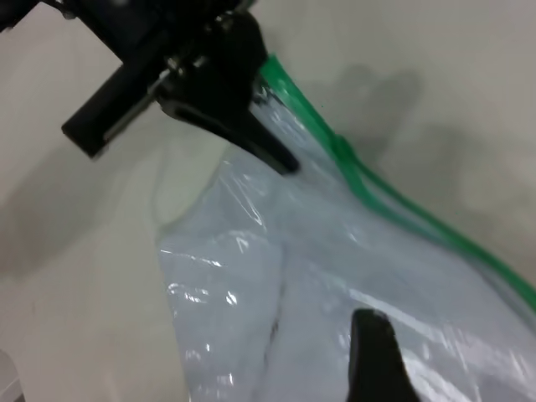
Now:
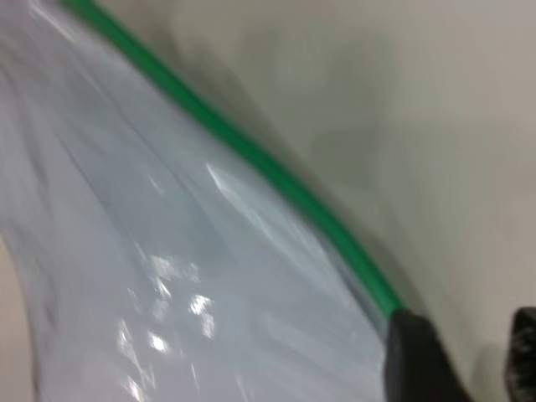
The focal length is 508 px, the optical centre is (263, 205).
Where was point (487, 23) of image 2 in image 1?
out of view
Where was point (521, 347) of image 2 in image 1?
on the gripper
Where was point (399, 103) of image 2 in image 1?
out of view
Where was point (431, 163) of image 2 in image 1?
out of view
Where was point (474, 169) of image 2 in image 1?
out of view
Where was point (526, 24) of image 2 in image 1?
out of view
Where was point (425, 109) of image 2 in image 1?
out of view
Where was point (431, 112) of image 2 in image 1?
out of view
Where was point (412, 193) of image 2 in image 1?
out of view
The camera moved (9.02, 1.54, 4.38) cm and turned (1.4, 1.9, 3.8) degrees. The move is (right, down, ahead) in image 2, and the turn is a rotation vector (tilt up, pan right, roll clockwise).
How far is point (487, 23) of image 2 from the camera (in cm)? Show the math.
Same point in image 1: out of view, so can't triangulate
Depth by eye ≈ 22.9 cm
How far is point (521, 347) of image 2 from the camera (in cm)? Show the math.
Same point in image 1: it moves with the camera, so can't triangulate
Depth by eye ≈ 12.0 cm
